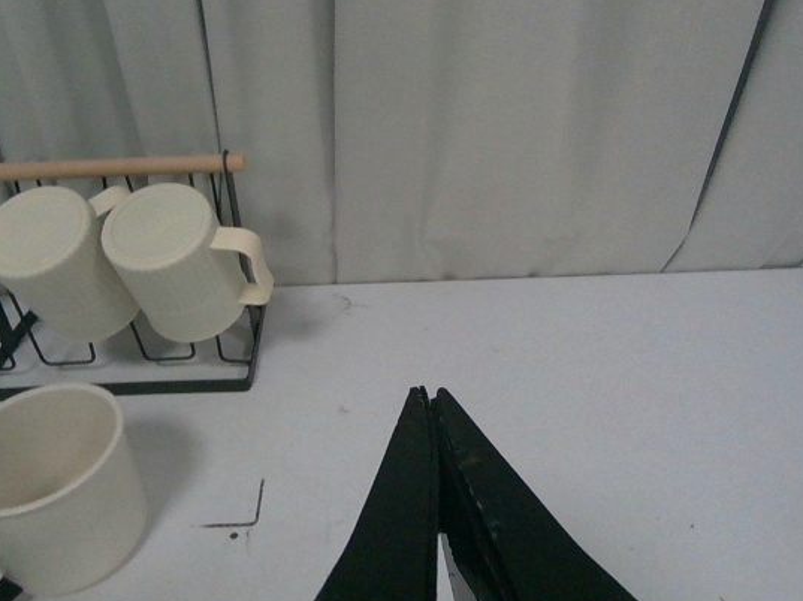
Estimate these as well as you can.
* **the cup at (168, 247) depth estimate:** 38.2 centimetres.
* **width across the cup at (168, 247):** 8.0 centimetres.
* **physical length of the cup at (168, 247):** 11.5 centimetres.
